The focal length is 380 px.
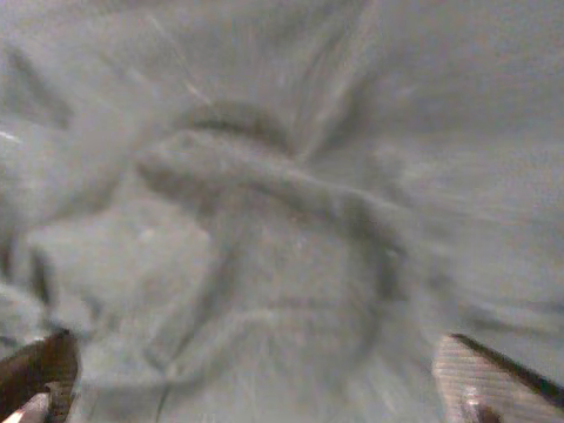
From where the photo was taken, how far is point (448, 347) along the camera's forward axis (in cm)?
9.5

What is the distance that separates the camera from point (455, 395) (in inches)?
3.53

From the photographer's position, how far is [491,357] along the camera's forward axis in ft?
0.256

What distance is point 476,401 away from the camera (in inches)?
3.24

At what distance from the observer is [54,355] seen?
0.266 feet
